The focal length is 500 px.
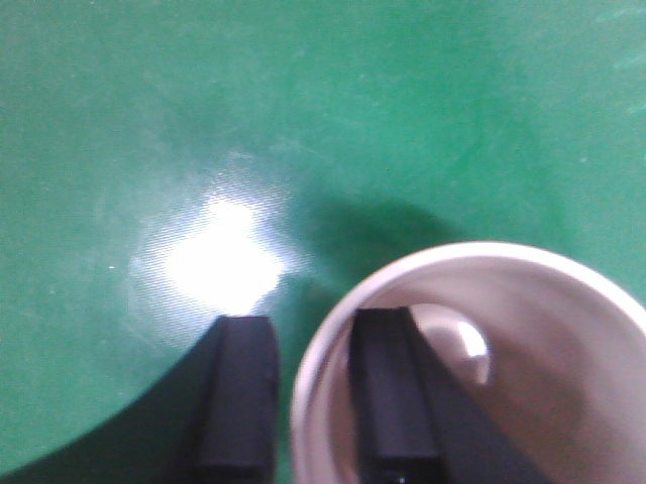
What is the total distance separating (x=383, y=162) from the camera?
20.8cm

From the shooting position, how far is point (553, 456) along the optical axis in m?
0.141

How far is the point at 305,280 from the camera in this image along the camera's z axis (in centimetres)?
20.6

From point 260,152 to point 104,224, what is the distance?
7.2 cm

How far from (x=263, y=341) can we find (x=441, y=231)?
128 mm

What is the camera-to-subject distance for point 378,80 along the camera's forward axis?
0.210m

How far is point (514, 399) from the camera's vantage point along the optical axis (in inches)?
6.49

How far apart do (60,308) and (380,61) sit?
0.552 ft

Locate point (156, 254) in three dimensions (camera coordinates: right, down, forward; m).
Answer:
(-0.065, 0.015, 0.208)

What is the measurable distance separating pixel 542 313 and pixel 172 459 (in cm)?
11.1

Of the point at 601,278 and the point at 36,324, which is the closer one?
the point at 601,278

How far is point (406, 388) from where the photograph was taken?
0.267ft

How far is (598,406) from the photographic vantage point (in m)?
0.128

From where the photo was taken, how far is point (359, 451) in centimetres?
8.3

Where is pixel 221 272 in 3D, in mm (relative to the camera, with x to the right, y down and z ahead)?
(-38, 22, 207)

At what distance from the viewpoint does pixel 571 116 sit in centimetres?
20.8

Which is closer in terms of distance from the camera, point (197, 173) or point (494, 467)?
point (494, 467)

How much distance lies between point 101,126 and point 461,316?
0.166 metres

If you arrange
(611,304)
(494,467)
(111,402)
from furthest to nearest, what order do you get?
(111,402) → (611,304) → (494,467)

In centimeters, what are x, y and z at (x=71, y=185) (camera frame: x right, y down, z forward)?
(-10.1, -1.4, 21.0)

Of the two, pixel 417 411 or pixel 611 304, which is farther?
pixel 611 304

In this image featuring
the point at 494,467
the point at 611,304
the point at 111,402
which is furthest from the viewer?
the point at 111,402

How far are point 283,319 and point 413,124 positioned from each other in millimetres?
98
